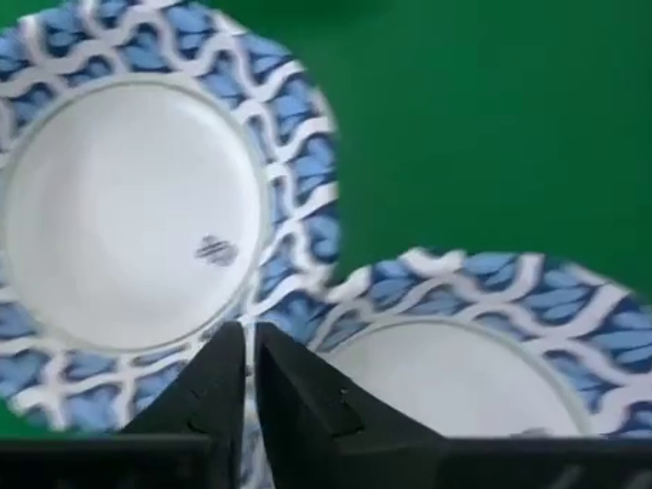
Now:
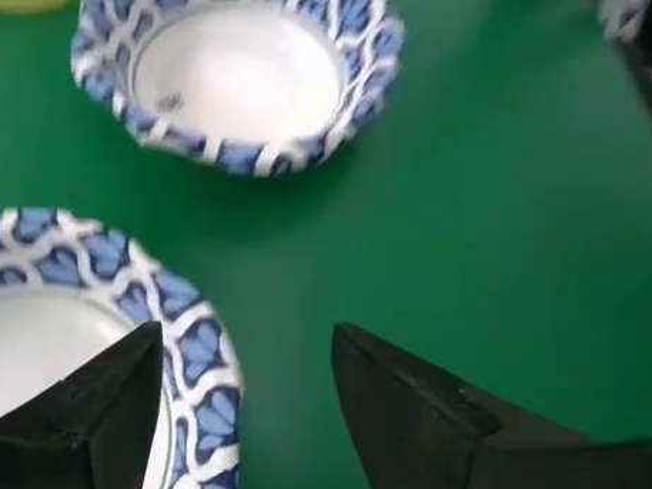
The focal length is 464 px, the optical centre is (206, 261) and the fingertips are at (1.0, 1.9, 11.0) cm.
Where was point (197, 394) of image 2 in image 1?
[292, 147]
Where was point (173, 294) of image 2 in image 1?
[261, 55]
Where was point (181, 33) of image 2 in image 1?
out of view
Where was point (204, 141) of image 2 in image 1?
out of view
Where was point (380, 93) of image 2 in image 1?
out of view
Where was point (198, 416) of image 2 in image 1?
[295, 167]
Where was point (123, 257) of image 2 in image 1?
[207, 26]
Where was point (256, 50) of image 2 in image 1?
out of view
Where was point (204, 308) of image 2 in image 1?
[294, 67]
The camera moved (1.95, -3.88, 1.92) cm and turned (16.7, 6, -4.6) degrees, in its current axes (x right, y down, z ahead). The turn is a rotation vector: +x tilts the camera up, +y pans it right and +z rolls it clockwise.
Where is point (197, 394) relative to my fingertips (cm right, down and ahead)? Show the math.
Same point in image 1: (292, 147)
Lens distortion: small
With the camera's turn undone = (292, 147) rotated by (-16.7, -6, 4.6) degrees = (244, 290)
Disparity in y = 290 - 394 = -104 px
Pixels from centre = 290 - 261 = 29 px
Depth = (focal length · move down - pixels from centre · move ahead) / disparity = (464 · (-3.88) - 29 · 1.92) / (-104) = (-1800.32 - 55.68) / (-104) = -1856 / (-104) = 17.8 cm
Right of the camera = (x - centre x) · depth / focal length = (197 - 206) · 17.8 / 464 = -0.3 cm
Down from the camera = (y - centre y) · depth / focal length = (394 - 261) · 17.8 / 464 = 5.1 cm
Offset = (right, down, depth) - fingertips = (-0.3, 5.1, 17.8) - (1.0, 1.9, 11.0) = (-1.3, 3.2, 6.8) cm
Is that point where the fingertips would close? no
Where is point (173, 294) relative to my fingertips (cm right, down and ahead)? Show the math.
Same point in image 1: (261, 55)
Lens distortion: small
With the camera's turn undone = (261, 55) rotated by (-16.7, -6, 4.6) degrees = (219, 206)
Disparity in y = 206 - 294 = -88 px
Pixels from centre = 206 - 261 = -55 px
Depth = (focal length · move down - pixels from centre · move ahead) / disparity = (464 · (-3.88) - (-55) · 1.92) / (-88) = (-1800.32 - (-105.6)) / (-88) = -1694.72 / (-88) = 19.3 cm
Right of the camera = (x - centre x) · depth / focal length = (173 - 206) · 19.3 / 464 = -1.4 cm
Down from the camera = (y - centre y) · depth / focal length = (294 - 261) · 19.3 / 464 = 1.4 cm
Offset = (right, down, depth) - fingertips = (-1.4, 1.4, 19.3) - (1.0, 1.9, 11.0) = (-2.4, -0.5, 8.3) cm
Is that point where the fingertips would close? no
